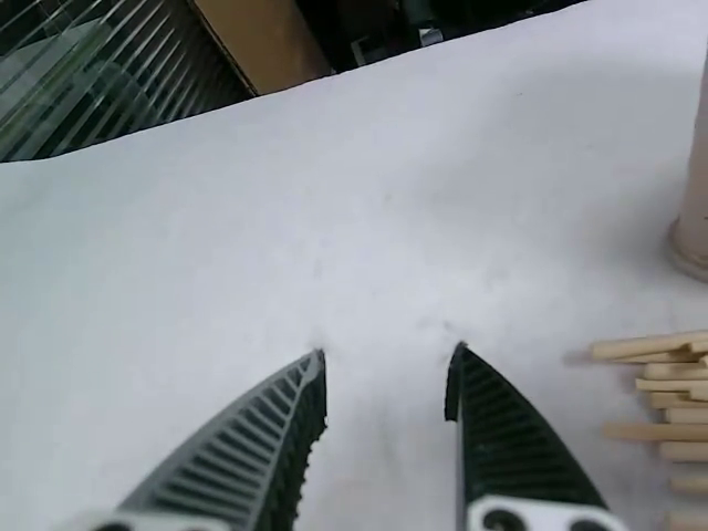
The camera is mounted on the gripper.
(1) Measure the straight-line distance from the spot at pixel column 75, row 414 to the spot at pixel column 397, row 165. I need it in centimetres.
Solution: 22.9 cm or so.
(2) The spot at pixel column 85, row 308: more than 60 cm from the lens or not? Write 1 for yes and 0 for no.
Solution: 0
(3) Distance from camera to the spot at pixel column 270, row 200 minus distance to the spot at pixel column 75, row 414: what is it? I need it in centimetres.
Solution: About 5.1 cm further away.
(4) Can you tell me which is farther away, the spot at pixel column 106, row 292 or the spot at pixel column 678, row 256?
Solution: The spot at pixel column 106, row 292 is more distant.
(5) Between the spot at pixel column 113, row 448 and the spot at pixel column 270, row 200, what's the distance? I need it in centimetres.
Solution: approx 16.7 cm
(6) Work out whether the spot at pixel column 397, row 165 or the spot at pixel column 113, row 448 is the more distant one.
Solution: The spot at pixel column 397, row 165 is deeper.
